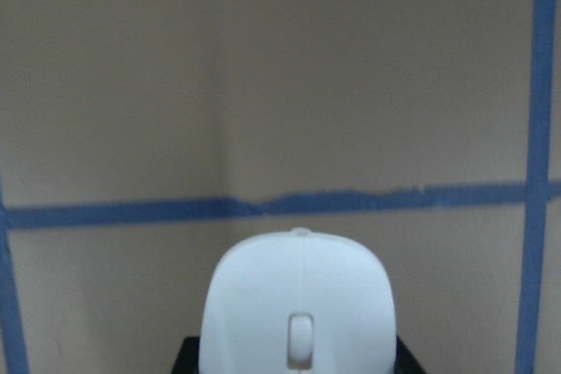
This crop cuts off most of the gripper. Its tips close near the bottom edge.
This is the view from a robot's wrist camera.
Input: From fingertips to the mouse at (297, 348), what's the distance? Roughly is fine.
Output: around 0.03 meters
